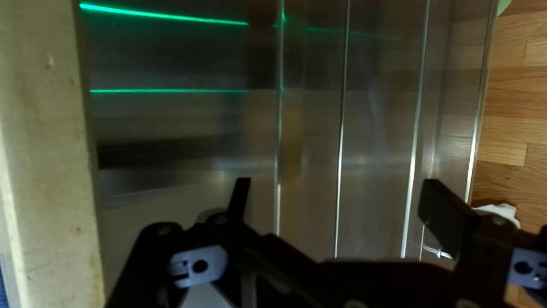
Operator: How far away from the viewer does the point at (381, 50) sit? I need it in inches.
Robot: 11.5 inches
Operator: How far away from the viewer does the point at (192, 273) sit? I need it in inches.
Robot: 4.5 inches
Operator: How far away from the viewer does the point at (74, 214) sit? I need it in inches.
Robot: 4.3 inches
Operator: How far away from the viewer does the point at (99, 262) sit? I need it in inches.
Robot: 4.6 inches
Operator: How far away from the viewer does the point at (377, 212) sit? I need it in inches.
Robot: 12.8 inches
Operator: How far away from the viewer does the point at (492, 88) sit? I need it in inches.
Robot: 30.2 inches
